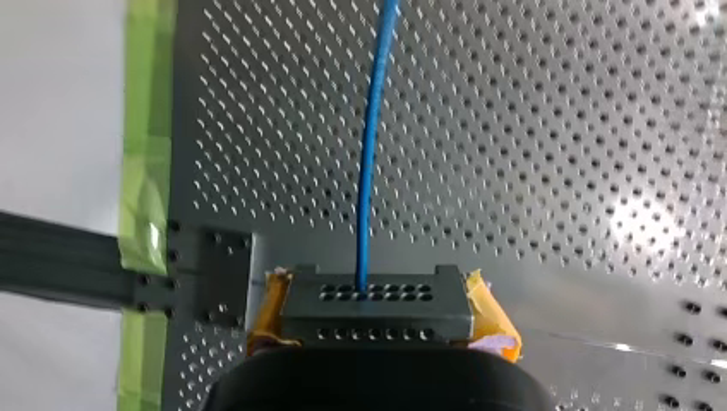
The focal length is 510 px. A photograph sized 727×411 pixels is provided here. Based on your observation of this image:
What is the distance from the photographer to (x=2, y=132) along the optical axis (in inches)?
21.33

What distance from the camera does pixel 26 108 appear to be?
53.5 cm

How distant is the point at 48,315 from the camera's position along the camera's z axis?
56.7cm

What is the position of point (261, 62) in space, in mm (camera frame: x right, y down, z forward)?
(-100, -151, 495)

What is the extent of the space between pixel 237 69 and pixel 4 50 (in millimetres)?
252

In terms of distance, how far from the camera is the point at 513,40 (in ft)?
1.514

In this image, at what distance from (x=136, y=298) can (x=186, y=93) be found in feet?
0.724

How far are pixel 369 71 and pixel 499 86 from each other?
12.0cm

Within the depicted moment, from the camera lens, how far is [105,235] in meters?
0.545

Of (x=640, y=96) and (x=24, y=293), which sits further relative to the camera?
(x=24, y=293)

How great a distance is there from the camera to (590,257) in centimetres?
47.6

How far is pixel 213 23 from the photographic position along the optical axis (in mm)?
498

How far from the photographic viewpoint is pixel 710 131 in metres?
0.448

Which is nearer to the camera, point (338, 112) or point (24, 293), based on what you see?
point (338, 112)

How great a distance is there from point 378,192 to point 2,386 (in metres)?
0.486

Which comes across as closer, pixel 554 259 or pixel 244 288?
pixel 554 259

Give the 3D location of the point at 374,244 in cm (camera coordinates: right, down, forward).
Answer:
(0.9, 2.4, 50.3)
